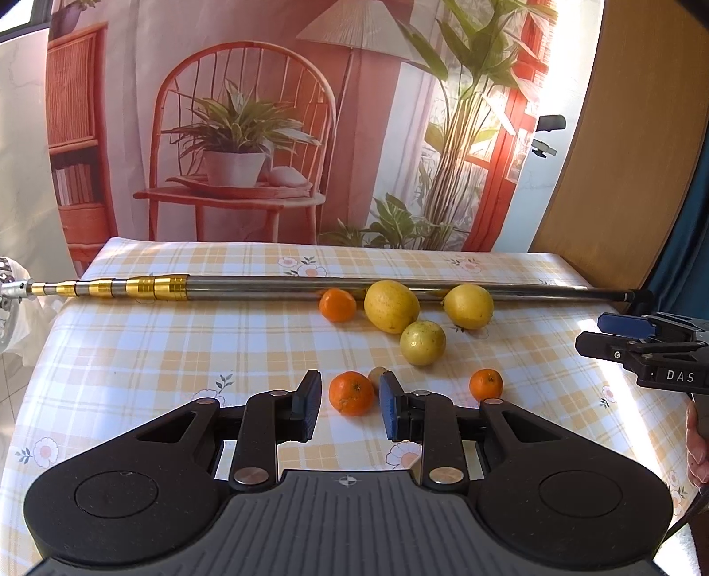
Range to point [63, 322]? around 28.0 cm
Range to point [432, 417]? around 8.7 cm
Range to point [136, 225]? around 69.1 cm
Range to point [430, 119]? around 65.0 cm
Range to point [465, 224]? around 82.1 cm
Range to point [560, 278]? around 56.2 cm
